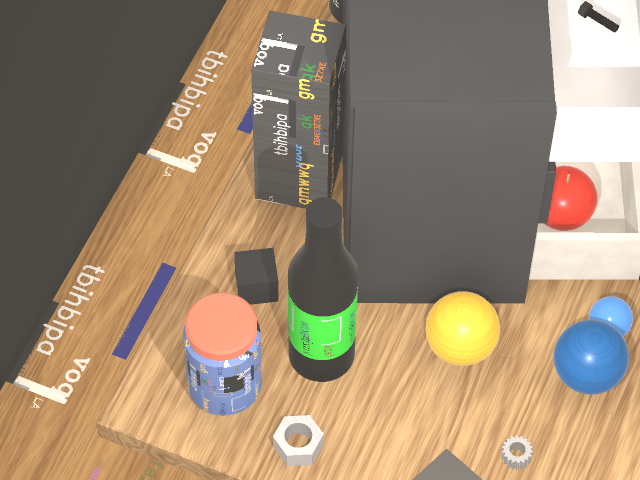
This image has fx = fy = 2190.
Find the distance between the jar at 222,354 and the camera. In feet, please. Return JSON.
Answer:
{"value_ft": 6.1}
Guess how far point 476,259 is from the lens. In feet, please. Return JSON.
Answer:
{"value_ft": 6.4}
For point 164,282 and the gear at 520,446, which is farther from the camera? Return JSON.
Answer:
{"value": "point 164,282"}
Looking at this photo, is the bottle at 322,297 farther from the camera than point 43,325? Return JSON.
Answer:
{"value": false}
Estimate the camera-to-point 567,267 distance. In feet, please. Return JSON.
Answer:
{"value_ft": 6.6}
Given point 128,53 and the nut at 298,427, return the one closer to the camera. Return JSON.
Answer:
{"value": "nut at 298,427"}
